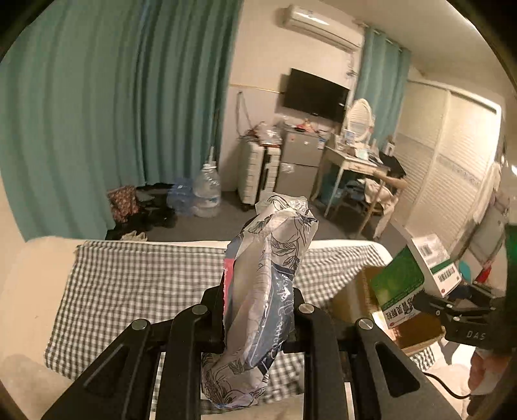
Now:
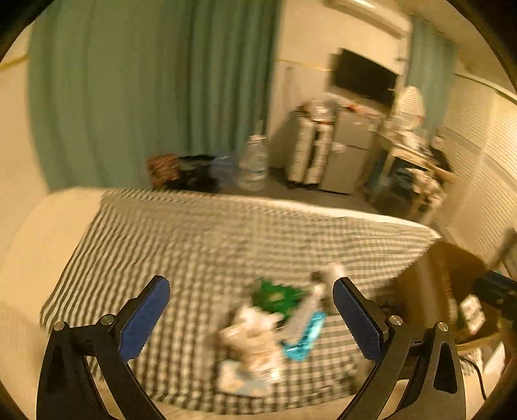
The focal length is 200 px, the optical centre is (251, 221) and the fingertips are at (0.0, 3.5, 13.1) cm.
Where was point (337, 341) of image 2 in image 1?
[280, 355]
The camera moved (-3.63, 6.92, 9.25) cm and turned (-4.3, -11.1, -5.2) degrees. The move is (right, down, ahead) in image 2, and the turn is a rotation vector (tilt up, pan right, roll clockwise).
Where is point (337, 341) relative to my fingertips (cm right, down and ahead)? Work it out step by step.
Match in image 1: (280, 355)
Lens distortion: too large to triangulate
Depth by eye ~ 27.4 cm
Right of the camera ~ 14.8 cm
Down from the camera ~ 20.7 cm
Offset = (right, down, depth) - fingertips = (14.8, 20.7, 27.4) - (0.0, 3.5, 13.1) = (14.8, 17.2, 14.3) cm
Between the fingers? no
